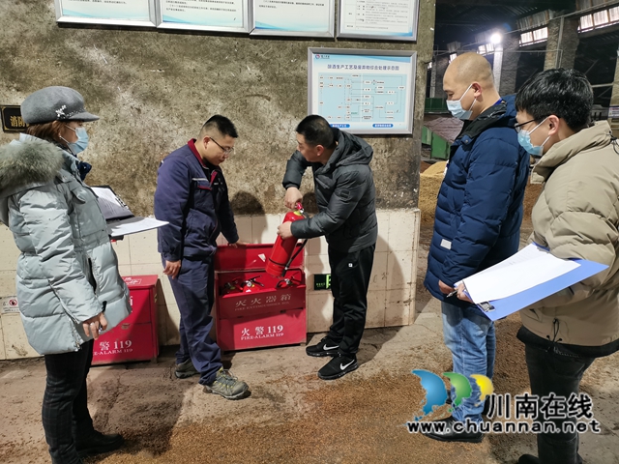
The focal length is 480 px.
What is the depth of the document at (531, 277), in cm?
144.0
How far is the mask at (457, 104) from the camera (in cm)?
206.0
